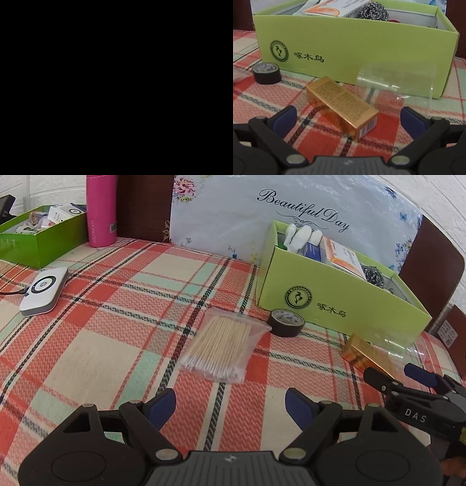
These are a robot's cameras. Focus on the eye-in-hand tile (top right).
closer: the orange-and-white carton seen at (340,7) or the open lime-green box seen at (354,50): the open lime-green box
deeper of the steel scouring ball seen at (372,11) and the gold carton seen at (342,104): the steel scouring ball
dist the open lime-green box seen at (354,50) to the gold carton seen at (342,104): 0.067 m
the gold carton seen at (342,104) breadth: 0.037 m
